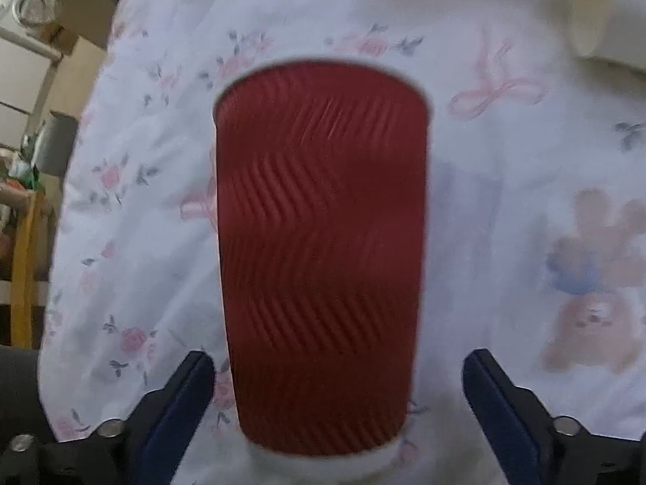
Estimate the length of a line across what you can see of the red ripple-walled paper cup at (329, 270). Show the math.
Real size ≈ 6.3 cm
Opposite edges: (221, 267), (421, 273)
Size in pixels = sqrt((421 - 221)^2 + (273 - 267)^2) = 200 px
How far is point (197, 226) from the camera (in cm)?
19.4
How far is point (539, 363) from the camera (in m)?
0.122
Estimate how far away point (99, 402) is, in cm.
18.7
